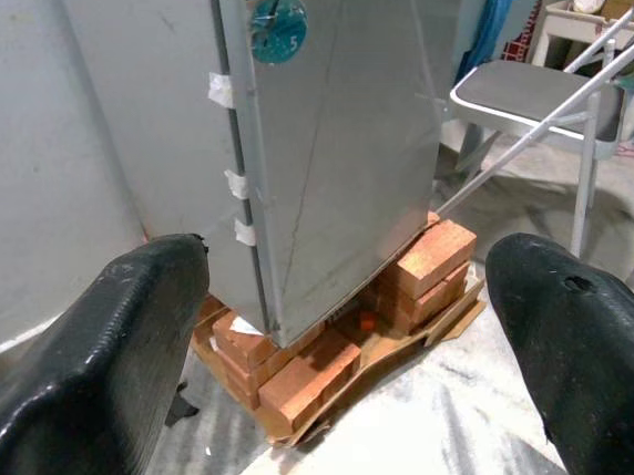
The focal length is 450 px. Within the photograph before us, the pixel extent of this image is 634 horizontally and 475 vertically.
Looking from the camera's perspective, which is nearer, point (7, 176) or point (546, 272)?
point (546, 272)

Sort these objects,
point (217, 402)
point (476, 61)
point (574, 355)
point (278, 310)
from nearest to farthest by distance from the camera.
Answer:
point (574, 355) → point (278, 310) → point (217, 402) → point (476, 61)

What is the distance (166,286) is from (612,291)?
0.072 metres

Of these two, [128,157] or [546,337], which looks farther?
[128,157]

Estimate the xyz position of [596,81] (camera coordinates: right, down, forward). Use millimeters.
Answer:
(531, -297, 842)

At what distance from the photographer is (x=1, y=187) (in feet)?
2.575

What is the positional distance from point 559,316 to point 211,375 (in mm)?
964

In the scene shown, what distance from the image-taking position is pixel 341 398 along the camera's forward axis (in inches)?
34.62

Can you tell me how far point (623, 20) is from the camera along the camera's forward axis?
42.03 inches

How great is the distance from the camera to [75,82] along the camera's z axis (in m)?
0.781

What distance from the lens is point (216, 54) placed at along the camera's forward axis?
0.445 m

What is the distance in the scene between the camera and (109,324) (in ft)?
0.206

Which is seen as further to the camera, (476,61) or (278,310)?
(476,61)

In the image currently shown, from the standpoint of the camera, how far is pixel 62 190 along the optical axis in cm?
85.6

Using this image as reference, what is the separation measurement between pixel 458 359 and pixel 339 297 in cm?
34.9

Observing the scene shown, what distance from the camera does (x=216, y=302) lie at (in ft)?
3.001

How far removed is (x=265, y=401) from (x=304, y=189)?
464 millimetres

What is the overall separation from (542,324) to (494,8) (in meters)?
1.248

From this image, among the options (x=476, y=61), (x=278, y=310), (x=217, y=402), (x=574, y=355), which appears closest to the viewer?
(x=574, y=355)

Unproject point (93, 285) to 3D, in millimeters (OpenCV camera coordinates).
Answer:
(-36, 8, 73)

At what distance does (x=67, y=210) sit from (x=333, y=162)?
1.903ft

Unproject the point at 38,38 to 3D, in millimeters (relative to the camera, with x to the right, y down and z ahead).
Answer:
(-448, -321, 716)

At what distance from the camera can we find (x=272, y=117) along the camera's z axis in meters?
0.493
